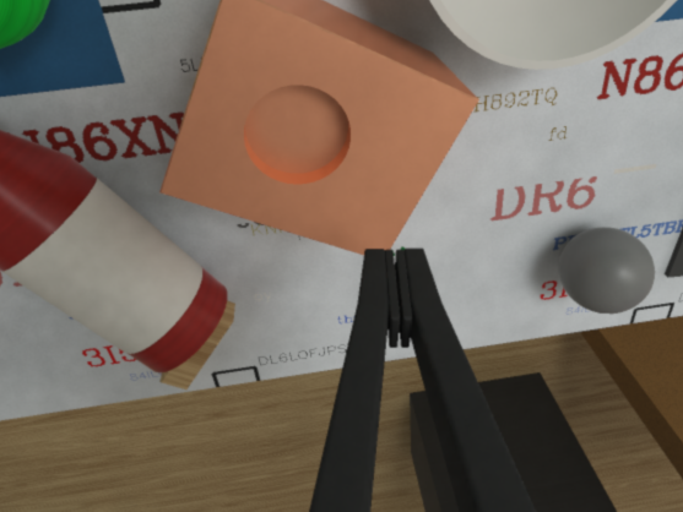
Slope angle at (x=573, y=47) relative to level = 63°
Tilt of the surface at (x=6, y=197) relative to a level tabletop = 38°
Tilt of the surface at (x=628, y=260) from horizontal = 51°
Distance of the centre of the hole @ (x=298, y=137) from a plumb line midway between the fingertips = 2.8 centimetres
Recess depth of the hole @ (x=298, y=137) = 0.7 centimetres
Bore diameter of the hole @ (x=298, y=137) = 3.1 centimetres
